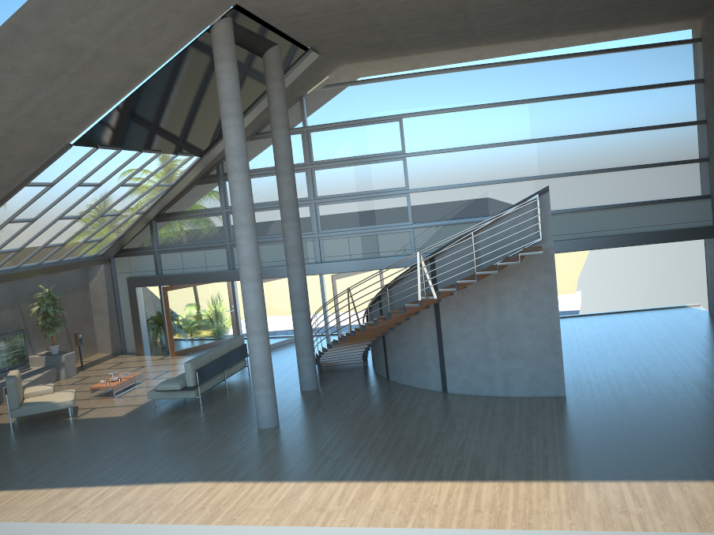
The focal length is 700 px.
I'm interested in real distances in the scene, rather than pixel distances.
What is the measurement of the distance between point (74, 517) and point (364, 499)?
3.81 m

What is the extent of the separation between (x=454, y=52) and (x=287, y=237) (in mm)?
6795

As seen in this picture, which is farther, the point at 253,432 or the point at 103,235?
the point at 103,235

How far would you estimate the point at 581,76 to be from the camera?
663 inches

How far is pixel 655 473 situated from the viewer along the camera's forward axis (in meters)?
8.60

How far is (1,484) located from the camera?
10.6 metres

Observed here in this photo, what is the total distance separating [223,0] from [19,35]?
3344 mm

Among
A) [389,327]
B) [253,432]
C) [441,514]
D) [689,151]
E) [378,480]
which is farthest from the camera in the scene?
[689,151]

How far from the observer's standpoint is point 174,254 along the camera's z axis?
64.1ft

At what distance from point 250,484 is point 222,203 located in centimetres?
1043

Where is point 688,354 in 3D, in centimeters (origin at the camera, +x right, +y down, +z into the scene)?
(661, 174, 1399)

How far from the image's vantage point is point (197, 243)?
1919cm

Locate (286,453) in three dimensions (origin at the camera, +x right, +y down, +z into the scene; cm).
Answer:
(-108, 284, 1072)

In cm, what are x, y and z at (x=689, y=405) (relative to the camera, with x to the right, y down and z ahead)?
(519, 216, 1095)

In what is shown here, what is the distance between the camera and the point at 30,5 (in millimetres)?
8405

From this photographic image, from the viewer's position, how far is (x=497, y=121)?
1706 cm

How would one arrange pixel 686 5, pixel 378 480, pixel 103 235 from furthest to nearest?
pixel 103 235
pixel 686 5
pixel 378 480

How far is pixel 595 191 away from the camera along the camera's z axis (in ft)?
56.0

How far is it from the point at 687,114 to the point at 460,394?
30.7 ft

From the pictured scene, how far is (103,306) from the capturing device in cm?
2095

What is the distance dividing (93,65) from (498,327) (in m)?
7.84

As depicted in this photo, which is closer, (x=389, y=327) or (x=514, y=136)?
(x=389, y=327)

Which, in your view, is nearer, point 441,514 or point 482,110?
point 441,514
